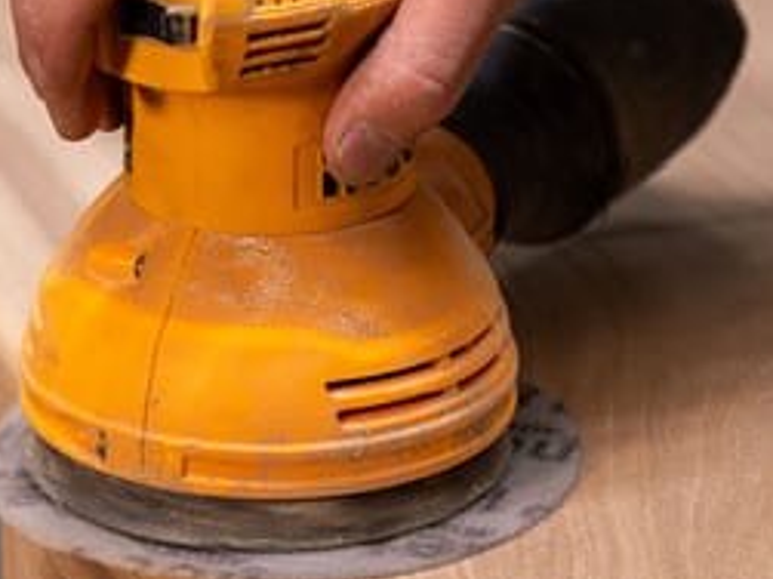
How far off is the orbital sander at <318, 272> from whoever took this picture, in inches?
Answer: 37.1 in
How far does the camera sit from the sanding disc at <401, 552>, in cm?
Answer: 94.9 cm
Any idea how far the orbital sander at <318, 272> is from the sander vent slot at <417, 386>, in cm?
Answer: 3.1 cm
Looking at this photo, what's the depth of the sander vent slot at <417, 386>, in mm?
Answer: 944 mm
